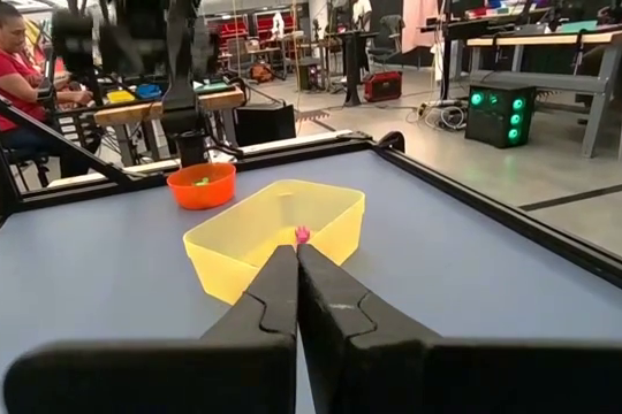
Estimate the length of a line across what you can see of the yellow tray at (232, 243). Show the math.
Actual size ≈ 19.7 cm
Edges: (194, 265), (364, 201)
Apparent size = √((364 − 194)² + (265 − 201)²) = 182 px
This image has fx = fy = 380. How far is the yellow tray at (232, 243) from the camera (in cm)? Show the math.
Depth = focal length × actual size ÷ apparent size = 380 × 19.7 ÷ 182 = 41.1 cm
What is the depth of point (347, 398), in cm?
6.5
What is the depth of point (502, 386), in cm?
3.6
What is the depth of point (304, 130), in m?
4.077
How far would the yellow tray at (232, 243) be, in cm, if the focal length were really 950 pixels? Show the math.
Depth = focal length × actual size ÷ apparent size = 950 × 19.7 ÷ 182 = 102.8 cm
